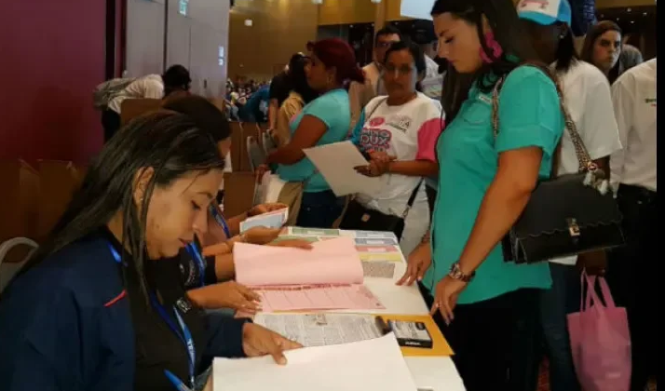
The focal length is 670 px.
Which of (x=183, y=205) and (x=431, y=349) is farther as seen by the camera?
(x=431, y=349)

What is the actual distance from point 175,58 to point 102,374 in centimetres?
610

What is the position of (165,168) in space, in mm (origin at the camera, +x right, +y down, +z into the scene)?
(-264, -43, 1049)

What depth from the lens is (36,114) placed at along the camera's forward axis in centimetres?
407

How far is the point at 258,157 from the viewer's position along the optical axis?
158 inches

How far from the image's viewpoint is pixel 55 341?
91 centimetres

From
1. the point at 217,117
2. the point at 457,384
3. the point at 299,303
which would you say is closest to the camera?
the point at 457,384

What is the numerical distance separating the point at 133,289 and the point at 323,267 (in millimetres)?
777

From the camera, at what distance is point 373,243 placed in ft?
7.50

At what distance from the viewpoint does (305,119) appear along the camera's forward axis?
2.88 m

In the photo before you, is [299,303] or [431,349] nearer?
[431,349]

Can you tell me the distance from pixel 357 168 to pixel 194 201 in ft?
4.81

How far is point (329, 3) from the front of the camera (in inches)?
689

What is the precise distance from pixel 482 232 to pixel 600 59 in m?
2.12

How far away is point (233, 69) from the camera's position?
18.9 metres

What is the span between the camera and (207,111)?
6.44ft

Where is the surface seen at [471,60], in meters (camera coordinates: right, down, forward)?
(0.33, -0.32, 1.59)

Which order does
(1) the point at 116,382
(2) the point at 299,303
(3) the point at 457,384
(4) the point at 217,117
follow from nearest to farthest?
(1) the point at 116,382 < (3) the point at 457,384 < (2) the point at 299,303 < (4) the point at 217,117

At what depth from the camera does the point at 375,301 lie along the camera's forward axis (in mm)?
1654

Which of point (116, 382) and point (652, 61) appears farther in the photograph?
point (652, 61)

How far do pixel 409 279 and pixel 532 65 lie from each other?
67cm

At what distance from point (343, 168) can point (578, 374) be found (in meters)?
1.07

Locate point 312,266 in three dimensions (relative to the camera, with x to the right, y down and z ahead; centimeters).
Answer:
(-5, 19, 179)
